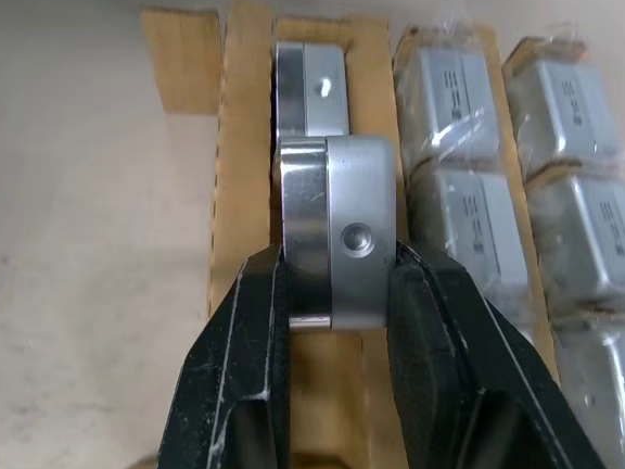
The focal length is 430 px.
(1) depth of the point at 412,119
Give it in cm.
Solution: About 14.4 cm
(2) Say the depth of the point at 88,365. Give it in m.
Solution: About 0.141 m
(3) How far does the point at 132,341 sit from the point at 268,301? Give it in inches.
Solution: About 3.8 in
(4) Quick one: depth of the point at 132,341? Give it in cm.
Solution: About 14.6 cm
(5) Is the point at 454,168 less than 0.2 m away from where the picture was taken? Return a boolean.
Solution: True
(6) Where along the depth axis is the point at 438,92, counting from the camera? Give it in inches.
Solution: About 5.4 in
